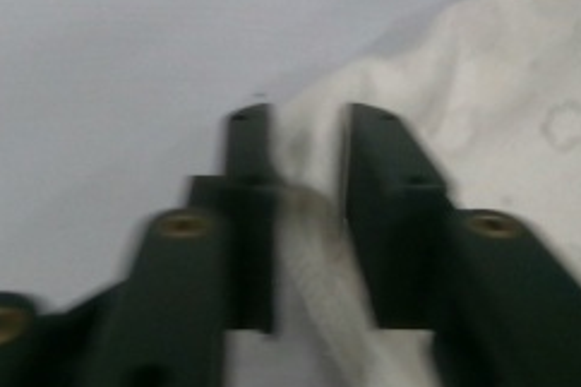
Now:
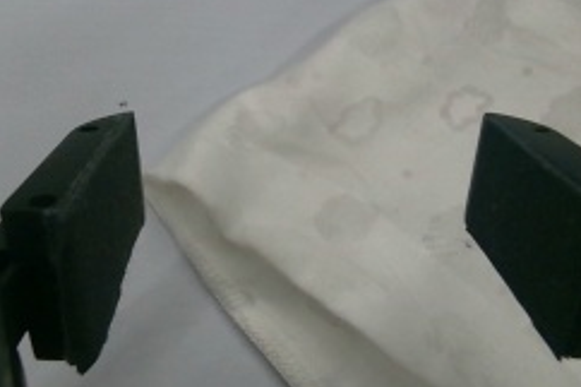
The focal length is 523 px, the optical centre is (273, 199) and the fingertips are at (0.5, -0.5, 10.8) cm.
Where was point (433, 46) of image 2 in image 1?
[540, 50]
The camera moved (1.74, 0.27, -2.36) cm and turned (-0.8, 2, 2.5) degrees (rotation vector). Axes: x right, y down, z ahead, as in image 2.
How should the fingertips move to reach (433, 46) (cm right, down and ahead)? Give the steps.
Match in image 1: (540, 50)
Lens distortion: small
Corrected for the turn = (540, 50) rotated by (0.8, -2, -2.5) degrees = (512, 34)
Disparity in x = 512 - 433 = 79 px
Pixels from centre = 512 - 273 = 239 px
Depth = (focal length · move right - pixels from centre · move ahead) / disparity = (523 · 1.74 - 239 · (-2.36)) / 79 = (910.02 - (-564.04)) / 79 = 1474.06 / 79 = 18.7 cm
Right of the camera = (x - centre x) · depth / focal length = (433 - 273) · 18.7 / 523 = 5.7 cm
Down from the camera = (y - centre y) · depth / focal length = (46 - 199) · 18.7 / 523 = -5.5 cm
From the fingertips = (right, down, depth) - fingertips = (5.7, -5.5, 18.7) - (0.5, -0.5, 10.8) = (5.2, -5.0, 7.9) cm
Is that point where the fingertips would close? no
